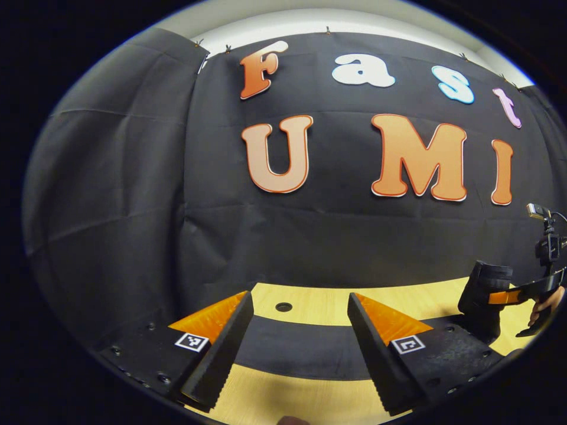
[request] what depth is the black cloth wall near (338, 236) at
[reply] 26.6 inches
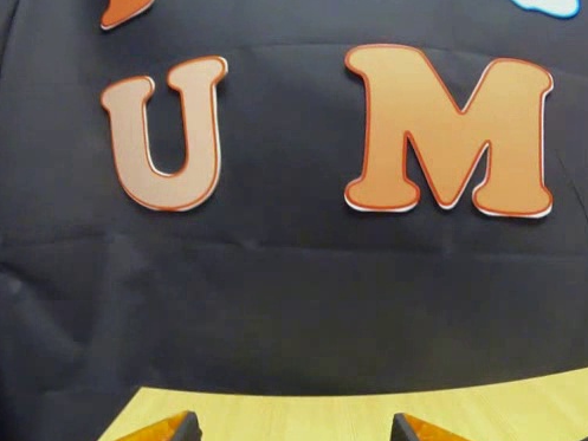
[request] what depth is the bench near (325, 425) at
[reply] 23.0 inches
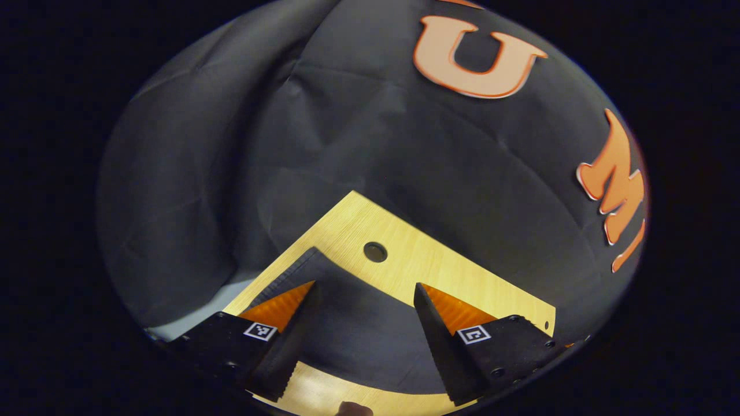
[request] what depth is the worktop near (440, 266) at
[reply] 17.3 inches
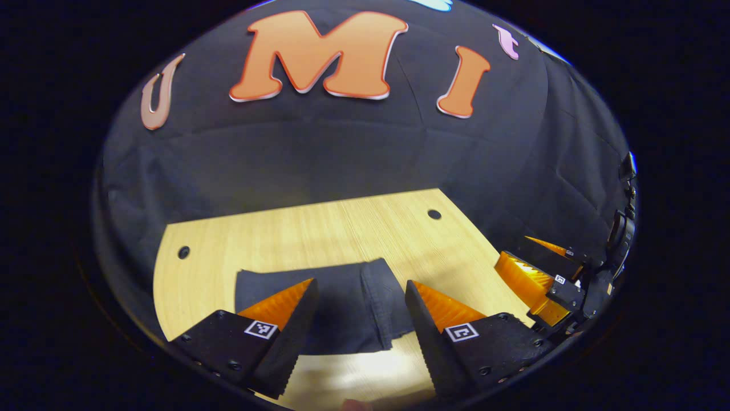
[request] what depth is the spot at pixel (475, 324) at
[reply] 2.7 inches
